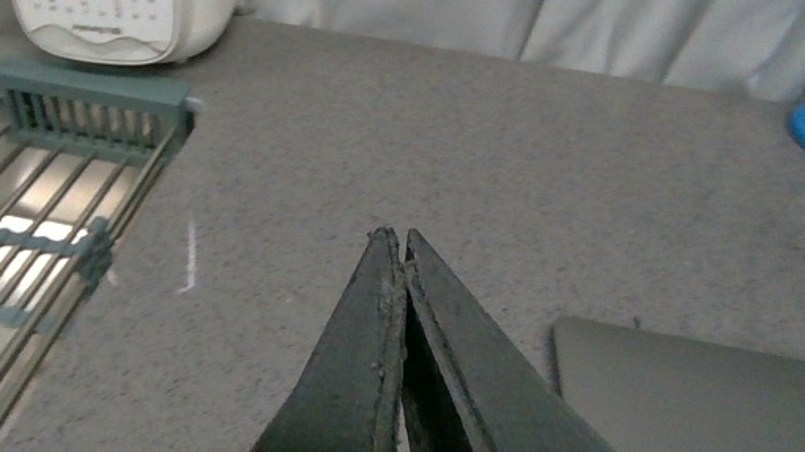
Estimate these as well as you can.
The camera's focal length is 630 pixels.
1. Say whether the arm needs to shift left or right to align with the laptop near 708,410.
right
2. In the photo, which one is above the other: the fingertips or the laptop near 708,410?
the fingertips
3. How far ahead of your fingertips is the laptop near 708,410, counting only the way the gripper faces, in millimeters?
153 mm
